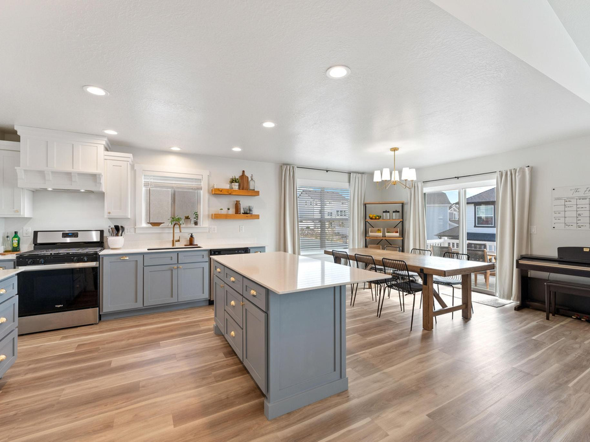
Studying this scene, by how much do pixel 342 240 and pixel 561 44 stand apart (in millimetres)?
4867

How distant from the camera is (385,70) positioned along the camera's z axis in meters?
2.13

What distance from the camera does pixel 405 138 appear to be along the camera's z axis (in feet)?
12.9

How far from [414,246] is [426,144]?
261 cm

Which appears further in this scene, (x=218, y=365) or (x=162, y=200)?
(x=162, y=200)

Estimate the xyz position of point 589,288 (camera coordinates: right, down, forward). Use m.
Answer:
(3.67, 0.84, 3.41)

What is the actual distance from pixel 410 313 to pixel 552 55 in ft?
10.6

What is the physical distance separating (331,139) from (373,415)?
10.6 feet

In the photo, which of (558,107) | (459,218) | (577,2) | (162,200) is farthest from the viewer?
(459,218)

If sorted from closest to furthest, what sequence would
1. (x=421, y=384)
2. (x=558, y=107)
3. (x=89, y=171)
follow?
(x=421, y=384), (x=558, y=107), (x=89, y=171)

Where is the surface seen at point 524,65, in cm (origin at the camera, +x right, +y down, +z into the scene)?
(166, -112, 199)

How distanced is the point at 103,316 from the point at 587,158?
22.7 ft

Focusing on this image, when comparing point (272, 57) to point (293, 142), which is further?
point (293, 142)

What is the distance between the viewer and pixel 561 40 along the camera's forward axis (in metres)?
2.09

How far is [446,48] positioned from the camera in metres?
1.83

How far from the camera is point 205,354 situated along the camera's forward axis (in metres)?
2.86

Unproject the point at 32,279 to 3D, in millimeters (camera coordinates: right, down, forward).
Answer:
(-3030, 675, 3412)

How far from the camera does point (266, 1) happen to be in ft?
4.90

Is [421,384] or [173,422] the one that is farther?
[421,384]

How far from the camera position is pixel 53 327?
3.53 meters

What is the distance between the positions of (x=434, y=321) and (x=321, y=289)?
7.91ft

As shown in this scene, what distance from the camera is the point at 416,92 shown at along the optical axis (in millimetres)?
2483

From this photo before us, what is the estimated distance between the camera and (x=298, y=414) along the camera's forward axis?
1.95 meters
